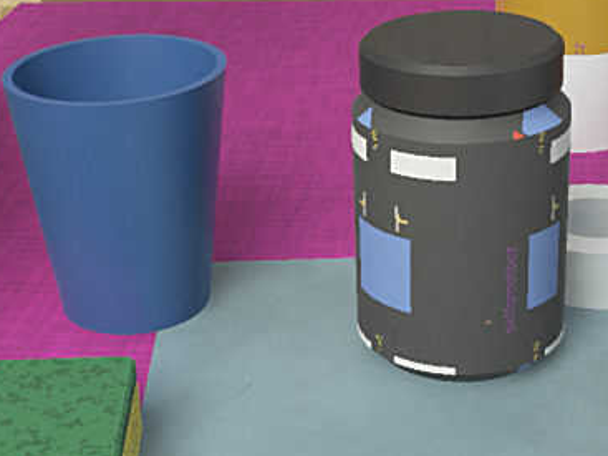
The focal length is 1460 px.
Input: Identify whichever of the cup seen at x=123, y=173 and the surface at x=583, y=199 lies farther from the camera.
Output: the surface at x=583, y=199
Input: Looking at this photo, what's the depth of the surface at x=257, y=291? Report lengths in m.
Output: 0.482 metres
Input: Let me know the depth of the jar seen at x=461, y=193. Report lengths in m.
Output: 0.394 metres
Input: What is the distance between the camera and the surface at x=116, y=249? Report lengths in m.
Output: 0.440 metres
